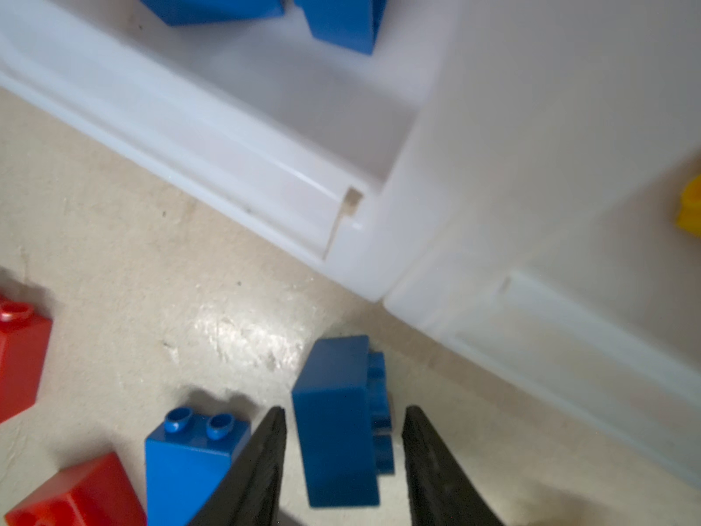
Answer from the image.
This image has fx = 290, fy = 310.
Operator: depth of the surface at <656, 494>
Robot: 104 millimetres.
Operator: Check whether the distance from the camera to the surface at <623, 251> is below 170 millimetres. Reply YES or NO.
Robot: YES.
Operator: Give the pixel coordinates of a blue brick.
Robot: <337, 423>
